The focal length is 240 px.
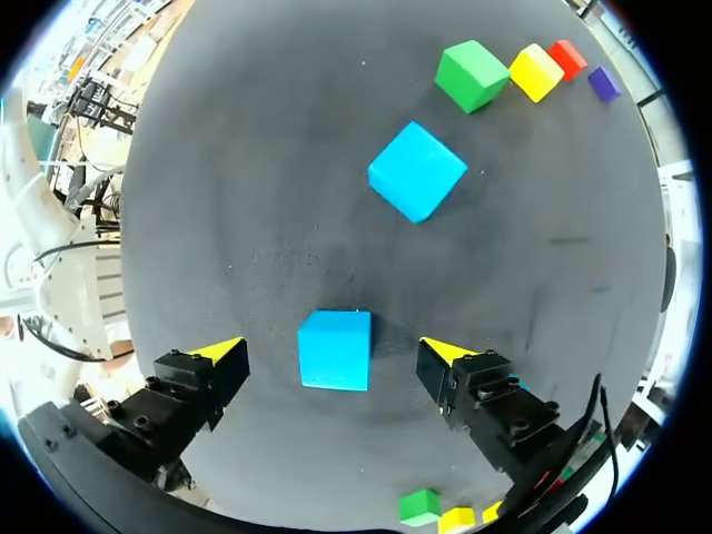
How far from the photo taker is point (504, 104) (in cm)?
9.6

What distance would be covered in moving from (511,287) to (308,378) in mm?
115

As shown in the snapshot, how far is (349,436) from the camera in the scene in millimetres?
125

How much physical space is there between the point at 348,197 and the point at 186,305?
131 mm

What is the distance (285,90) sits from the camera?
11.7 centimetres

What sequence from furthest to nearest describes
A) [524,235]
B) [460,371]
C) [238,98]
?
[238,98] → [524,235] → [460,371]

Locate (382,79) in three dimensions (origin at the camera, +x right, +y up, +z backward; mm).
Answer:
(24, 107, -108)

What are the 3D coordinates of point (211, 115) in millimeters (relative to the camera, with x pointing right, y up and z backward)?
(-92, 103, -126)

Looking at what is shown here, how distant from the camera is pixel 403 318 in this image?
115mm

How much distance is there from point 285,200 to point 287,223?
0.040ft

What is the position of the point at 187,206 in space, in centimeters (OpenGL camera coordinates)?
(-10.4, 3.6, -13.2)

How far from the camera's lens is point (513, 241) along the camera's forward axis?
0.339 feet

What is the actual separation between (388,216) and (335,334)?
62 mm

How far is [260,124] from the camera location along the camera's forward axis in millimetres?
121

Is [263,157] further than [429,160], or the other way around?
[263,157]

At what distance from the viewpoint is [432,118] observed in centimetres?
10.6

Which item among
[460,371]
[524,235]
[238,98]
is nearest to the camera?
[460,371]

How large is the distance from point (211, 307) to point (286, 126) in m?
0.12

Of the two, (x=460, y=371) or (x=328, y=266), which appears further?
(x=328, y=266)

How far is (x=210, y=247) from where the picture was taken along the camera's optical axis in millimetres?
130

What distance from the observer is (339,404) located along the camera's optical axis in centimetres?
12.4

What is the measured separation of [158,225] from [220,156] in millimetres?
75
